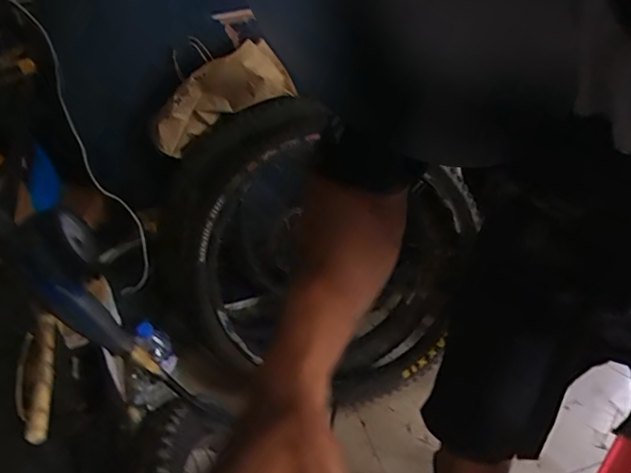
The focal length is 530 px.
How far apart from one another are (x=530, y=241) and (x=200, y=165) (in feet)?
2.592

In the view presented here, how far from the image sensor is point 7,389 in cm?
44.6

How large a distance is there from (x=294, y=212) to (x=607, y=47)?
975 mm

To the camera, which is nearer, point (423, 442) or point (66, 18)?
point (66, 18)

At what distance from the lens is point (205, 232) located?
1122mm

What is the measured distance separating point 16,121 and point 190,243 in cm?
51.6

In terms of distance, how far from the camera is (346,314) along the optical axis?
0.358 metres

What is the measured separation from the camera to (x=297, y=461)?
10.02 inches

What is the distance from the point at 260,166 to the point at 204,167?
4.93 inches

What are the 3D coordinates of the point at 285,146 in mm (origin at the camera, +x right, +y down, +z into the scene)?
(-65, -193, 1129)

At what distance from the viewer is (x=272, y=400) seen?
300 mm

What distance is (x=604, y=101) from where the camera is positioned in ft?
0.815

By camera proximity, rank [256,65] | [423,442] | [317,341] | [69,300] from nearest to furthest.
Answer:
[317,341]
[69,300]
[256,65]
[423,442]

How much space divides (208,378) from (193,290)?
0.307 meters

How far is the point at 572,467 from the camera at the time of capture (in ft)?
3.838

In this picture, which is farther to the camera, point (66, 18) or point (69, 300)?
point (66, 18)

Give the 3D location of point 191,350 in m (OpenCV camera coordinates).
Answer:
(-0.320, 0.295, 1.349)

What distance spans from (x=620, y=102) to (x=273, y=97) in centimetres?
95.8

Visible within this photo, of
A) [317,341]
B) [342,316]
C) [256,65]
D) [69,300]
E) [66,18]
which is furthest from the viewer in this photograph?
[256,65]

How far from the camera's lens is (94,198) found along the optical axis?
113.4cm

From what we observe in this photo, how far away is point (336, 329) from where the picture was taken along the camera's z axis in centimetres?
34.6

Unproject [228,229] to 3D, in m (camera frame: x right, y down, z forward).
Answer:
(-0.196, -0.017, 1.177)

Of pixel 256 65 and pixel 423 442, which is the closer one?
pixel 256 65
